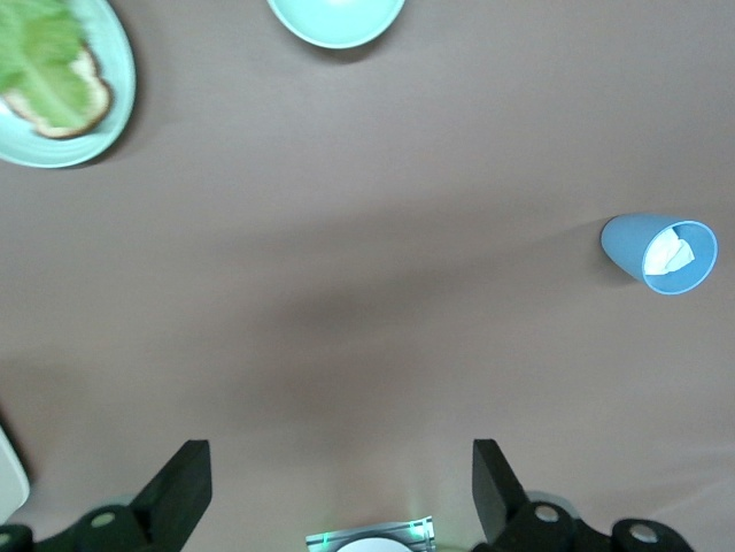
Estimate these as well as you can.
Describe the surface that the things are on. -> It is a plain, smooth, greyish-brown surface with soft shadows across it.
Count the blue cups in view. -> One
If I'm looking through this camera, how far away is the point at x=662, y=253? -> 498 mm
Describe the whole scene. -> A gripper with two black fingers is held over a mostly bare greyish-brown surface. At the top are a turquoise plate holding bread topped with lettuce and part of another turquoise dish, and on the right is a blue cup with something white and crumpled inside. A white object is partly visible at the left edge.
